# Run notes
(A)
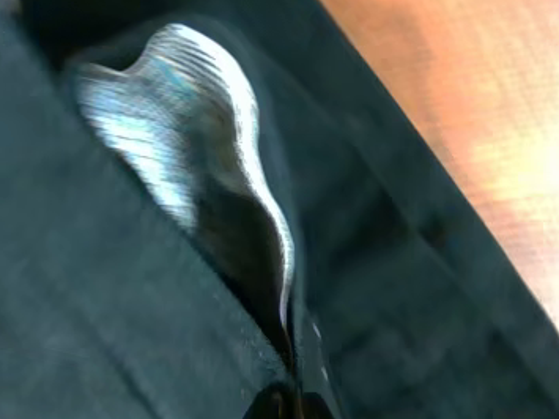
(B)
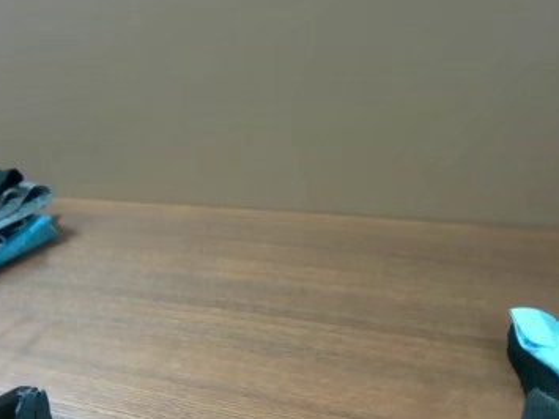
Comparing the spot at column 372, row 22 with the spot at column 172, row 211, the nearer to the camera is the spot at column 372, row 22.
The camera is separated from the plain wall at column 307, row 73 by 589 mm.
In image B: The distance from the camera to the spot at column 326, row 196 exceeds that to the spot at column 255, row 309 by 182 mm.
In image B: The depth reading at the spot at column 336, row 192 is 638 mm.
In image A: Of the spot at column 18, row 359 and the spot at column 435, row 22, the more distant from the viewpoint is the spot at column 18, row 359.
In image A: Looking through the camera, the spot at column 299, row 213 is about 151 mm away.
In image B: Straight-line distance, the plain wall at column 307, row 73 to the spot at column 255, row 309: 282 mm.
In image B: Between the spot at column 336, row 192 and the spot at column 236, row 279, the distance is 189 mm.
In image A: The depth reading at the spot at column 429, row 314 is 151 mm.
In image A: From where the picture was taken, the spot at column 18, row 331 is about 173 mm away.
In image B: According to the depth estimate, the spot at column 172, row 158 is 697 mm from the camera.
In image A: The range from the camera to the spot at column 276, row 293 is 155 mm.
